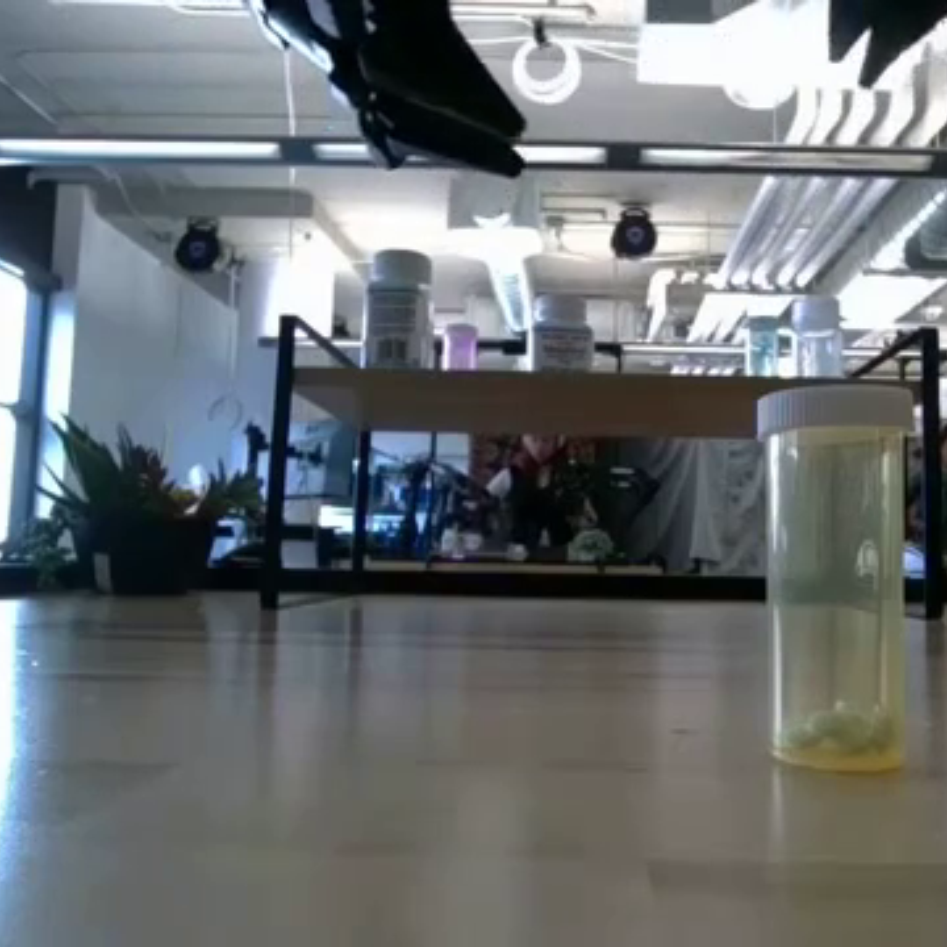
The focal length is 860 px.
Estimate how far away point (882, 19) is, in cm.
51.0
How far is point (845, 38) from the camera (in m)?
0.48
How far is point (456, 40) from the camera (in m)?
0.40
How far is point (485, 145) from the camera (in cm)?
46.7
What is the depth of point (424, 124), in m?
0.47
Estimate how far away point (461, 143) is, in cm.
46.8
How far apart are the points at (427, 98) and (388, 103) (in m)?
0.08
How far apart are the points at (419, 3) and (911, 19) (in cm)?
29.2
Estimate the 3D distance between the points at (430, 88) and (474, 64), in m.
0.03
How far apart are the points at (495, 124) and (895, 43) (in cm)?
25.5
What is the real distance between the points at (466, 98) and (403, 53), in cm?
3.4
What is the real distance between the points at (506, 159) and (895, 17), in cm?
24.9
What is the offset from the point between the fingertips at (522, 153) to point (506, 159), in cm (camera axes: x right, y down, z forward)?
-1.0, -0.5, 2.1
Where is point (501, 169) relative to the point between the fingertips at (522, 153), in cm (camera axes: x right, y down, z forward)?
-1.3, 0.1, 2.1
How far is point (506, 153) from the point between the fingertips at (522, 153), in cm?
2.5
